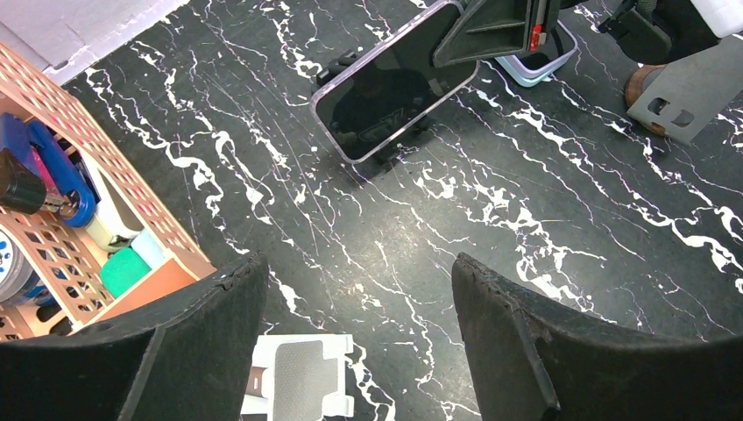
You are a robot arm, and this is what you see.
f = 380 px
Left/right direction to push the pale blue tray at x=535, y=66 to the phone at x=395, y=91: left.
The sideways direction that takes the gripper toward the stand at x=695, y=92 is right.
